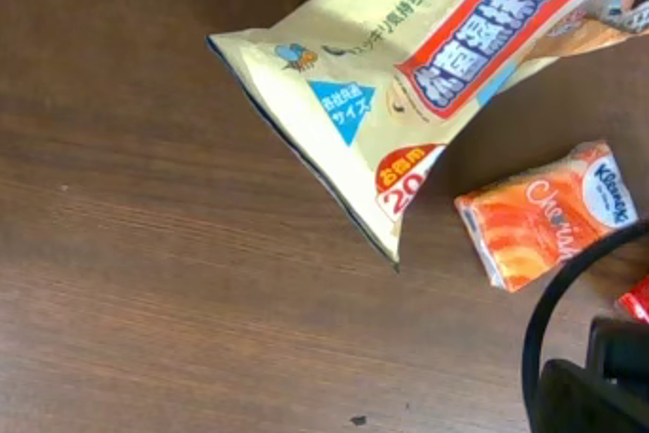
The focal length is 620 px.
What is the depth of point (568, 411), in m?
0.087
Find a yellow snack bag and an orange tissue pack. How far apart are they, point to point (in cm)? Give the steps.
Yellow snack bag: pixel (443, 48), depth ≈ 28.6 cm
Orange tissue pack: pixel (547, 220), depth ≈ 29.8 cm
Gap across the image ≈ 9.8 cm
Depth gap = 29.8 - 28.6 = 1.2 cm
Straight-line distance = √(gap across the image² + depth gap²) = √(9.8² + 1.2²) = 9.9 cm
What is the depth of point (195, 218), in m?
0.335
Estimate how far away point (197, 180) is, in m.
0.333
